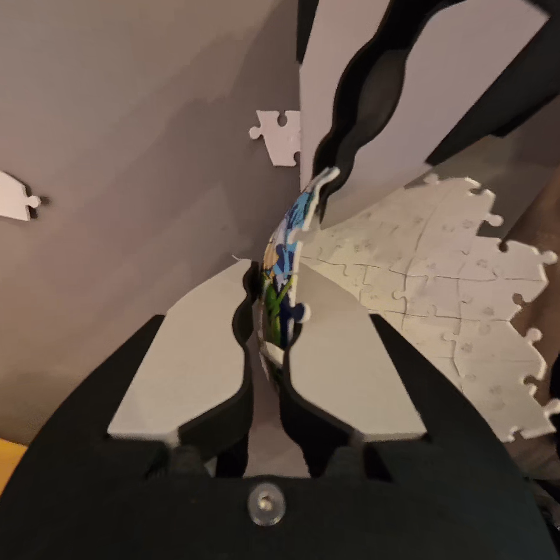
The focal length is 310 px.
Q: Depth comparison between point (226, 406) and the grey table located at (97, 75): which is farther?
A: grey table located at (97, 75)
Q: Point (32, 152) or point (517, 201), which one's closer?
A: point (32, 152)
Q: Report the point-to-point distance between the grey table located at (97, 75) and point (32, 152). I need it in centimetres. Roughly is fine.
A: 5
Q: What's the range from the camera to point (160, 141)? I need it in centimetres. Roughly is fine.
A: 16
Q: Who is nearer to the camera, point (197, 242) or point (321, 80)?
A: point (321, 80)
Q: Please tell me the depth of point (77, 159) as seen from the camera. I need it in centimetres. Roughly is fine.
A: 15
